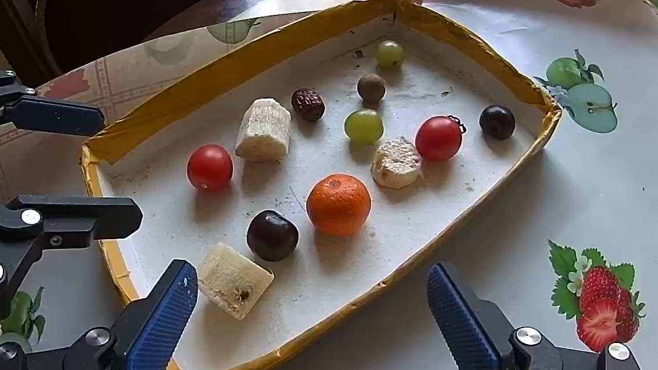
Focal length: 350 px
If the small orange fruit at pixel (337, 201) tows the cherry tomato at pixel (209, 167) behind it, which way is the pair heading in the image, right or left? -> right
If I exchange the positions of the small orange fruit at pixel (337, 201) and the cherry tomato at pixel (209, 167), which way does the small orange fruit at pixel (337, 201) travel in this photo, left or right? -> left
